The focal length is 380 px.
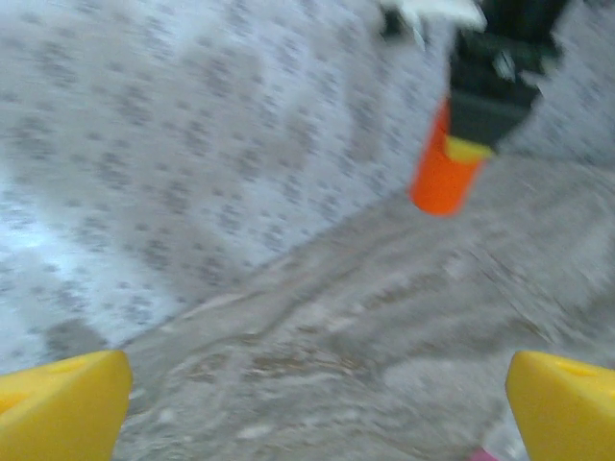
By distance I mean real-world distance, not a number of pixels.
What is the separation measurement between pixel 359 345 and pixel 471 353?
0.117 metres

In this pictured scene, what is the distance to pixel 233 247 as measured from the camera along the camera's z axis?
0.599m

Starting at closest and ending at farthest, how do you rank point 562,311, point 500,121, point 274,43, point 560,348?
point 500,121 < point 560,348 < point 562,311 < point 274,43

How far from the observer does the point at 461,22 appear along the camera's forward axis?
0.270 metres

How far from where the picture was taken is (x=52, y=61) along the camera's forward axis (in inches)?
16.58

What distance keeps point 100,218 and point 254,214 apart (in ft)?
0.710

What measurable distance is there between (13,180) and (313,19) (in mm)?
456

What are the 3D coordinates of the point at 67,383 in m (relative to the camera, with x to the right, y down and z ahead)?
(-0.048, 0.030, 0.073)

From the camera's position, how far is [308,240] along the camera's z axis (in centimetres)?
66.5

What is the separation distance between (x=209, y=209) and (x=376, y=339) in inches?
12.01

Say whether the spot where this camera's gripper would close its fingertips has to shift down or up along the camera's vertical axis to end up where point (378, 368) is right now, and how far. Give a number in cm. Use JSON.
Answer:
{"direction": "down", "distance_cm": 10.8}

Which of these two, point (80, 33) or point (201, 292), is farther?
point (201, 292)

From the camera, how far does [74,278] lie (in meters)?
0.491

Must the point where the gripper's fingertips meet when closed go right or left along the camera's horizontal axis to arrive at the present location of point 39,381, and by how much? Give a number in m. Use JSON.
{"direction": "left", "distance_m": 0.055}

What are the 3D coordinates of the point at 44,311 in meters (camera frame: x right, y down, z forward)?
(-0.346, 0.104, 0.482)

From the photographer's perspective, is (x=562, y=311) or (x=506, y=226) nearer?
(x=562, y=311)

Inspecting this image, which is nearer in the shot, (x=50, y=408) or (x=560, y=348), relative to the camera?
(x=50, y=408)

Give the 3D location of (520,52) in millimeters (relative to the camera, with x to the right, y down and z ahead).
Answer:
(129, -111, 232)

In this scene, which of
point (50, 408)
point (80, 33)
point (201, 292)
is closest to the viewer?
point (50, 408)

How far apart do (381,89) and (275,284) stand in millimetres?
389

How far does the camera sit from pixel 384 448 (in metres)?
0.317

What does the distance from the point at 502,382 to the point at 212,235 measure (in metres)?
0.421

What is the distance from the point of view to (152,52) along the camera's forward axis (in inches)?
18.47

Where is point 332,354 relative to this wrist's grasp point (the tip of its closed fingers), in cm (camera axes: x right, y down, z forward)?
(2.2, 10.4, 33.1)

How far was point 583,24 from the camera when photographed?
2.002ft

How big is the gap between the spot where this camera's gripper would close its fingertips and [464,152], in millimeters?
245

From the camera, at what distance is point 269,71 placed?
1.820ft
